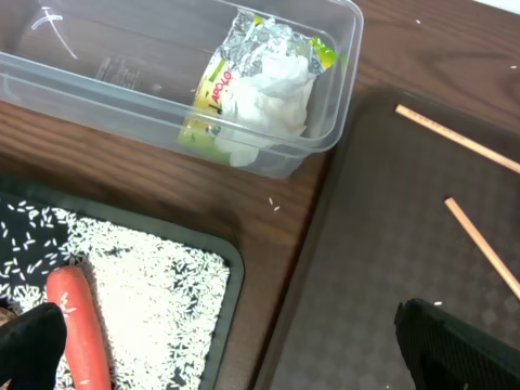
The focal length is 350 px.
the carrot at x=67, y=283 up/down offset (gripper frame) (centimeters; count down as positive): 10.0
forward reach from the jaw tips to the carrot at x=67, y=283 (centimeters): 13.3
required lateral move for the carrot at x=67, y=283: left
